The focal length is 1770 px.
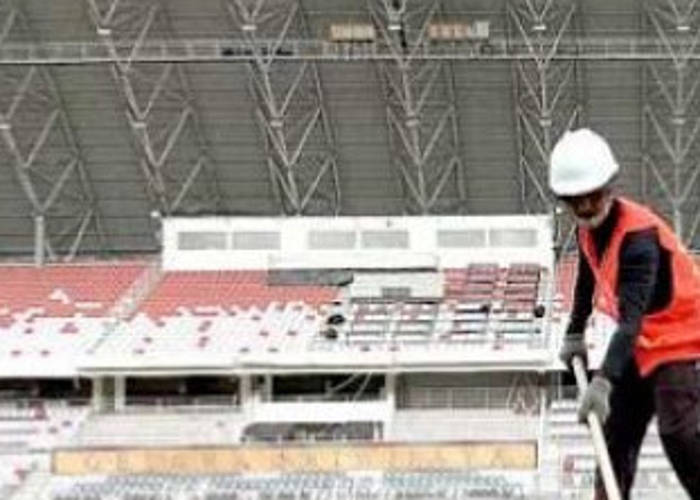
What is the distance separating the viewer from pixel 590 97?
45.4m

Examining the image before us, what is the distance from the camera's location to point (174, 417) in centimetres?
4801

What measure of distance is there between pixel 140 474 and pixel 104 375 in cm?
507

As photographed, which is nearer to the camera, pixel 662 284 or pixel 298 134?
pixel 662 284

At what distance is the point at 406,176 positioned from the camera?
159 ft

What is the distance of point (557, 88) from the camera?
44.9m

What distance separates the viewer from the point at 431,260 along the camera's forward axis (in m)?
49.1

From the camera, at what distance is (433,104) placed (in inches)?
1807

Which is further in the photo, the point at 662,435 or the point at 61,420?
the point at 61,420

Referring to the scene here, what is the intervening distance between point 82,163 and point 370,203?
26.1 ft

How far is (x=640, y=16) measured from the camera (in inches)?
1699

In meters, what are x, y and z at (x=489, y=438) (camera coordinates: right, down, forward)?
(3.57, 4.81, 45.20)

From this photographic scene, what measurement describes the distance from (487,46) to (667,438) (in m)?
33.2

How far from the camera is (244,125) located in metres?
47.1

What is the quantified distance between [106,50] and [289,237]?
843 cm

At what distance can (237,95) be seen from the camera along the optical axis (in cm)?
4603

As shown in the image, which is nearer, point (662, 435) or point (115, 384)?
point (662, 435)

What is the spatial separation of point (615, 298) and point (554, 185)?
0.74 metres

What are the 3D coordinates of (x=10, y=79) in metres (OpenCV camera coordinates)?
(-8.76, -4.40, 46.62)

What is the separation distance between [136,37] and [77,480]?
11.0 metres

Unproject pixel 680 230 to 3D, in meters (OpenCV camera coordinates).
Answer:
(9.24, -0.54, 49.01)
